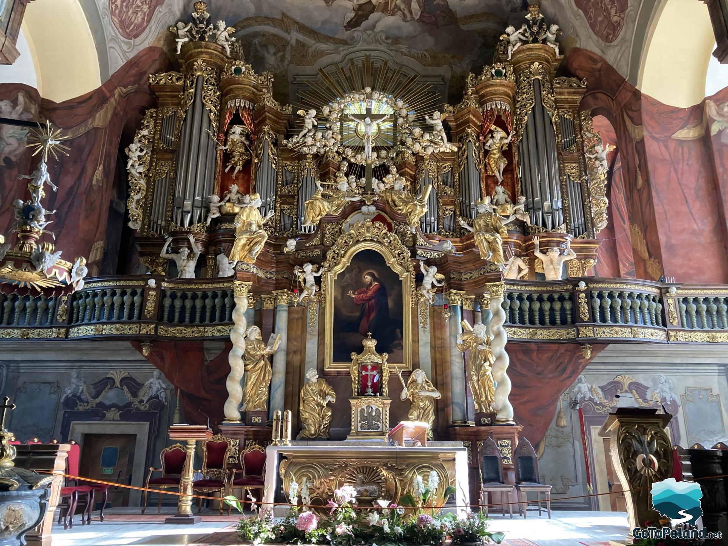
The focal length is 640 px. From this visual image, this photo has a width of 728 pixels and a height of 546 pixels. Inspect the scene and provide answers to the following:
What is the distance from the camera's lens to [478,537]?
6543mm

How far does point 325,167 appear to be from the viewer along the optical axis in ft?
48.6

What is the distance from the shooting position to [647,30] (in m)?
13.6

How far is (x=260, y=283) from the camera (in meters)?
12.1

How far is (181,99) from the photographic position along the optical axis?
605 inches

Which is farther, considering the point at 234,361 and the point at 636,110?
the point at 636,110

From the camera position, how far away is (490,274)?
1174 cm

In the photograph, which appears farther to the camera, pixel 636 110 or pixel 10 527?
pixel 636 110

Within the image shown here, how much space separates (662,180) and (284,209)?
27.0ft

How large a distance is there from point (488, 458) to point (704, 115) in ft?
29.2

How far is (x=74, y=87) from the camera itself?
45.7 ft

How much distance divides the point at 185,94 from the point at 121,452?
829cm

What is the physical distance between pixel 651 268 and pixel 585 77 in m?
5.31

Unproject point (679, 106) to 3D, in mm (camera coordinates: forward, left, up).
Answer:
(13836, -6823, 3606)

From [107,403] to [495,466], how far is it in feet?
25.3

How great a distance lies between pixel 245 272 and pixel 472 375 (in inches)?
178

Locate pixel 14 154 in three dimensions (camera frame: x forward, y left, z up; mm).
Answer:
(13000, 7097, 2402)

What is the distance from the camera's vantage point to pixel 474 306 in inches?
493

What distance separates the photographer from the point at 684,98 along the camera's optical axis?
13.8m

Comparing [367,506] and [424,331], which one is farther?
[424,331]

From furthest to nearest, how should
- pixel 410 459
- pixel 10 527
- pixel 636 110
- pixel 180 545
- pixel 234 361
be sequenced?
pixel 636 110, pixel 234 361, pixel 410 459, pixel 180 545, pixel 10 527

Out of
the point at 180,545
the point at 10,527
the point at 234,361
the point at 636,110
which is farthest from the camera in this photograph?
the point at 636,110

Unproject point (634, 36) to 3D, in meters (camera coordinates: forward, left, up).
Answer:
(13.94, -5.91, 5.15)
